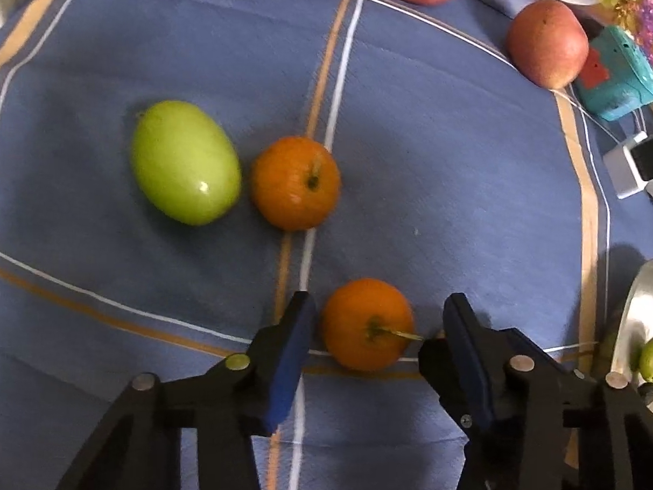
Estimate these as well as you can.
<question>the orange seen at 294,176, width
I need it in inches. Leave out the unit.</question>
<answer>1.4</answer>
<question>Compute the norm of the vector from the teal box seen at 617,82 to the orange seen at 294,176. I need it in inches. Leave out the unit.</question>
<answer>12.9</answer>
<question>How far does the blue cloth lie from the point of view of this shot in inches? Leave out the unit.</question>
<answer>7.3</answer>
<question>What is the Euclidean distance between the green fruit seen at 186,167 and the blue cloth seen at 470,172 in inches? Leave out the unit.</question>
<answer>5.9</answer>
<question>Give the depth of the green fruit seen at 186,167 relative to the camera. I need it in inches. Leave out the unit.</question>
<answer>3.9</answer>
